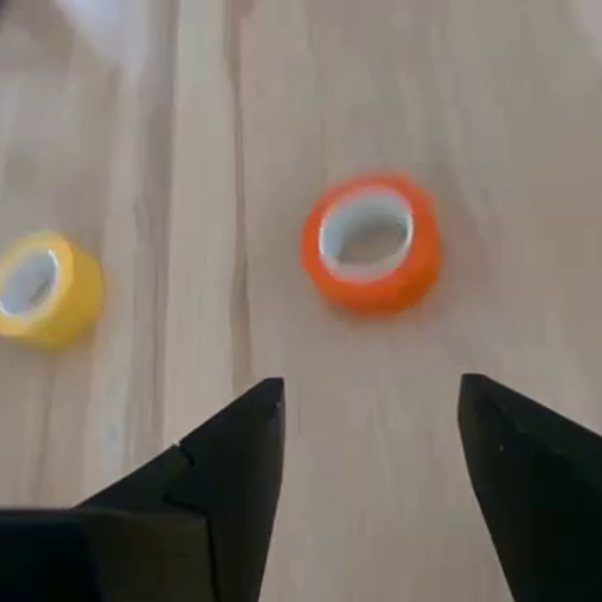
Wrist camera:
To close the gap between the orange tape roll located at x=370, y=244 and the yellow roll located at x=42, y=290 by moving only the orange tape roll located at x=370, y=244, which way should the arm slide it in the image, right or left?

Left.

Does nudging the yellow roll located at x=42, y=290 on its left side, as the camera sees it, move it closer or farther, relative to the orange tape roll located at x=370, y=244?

Closer.

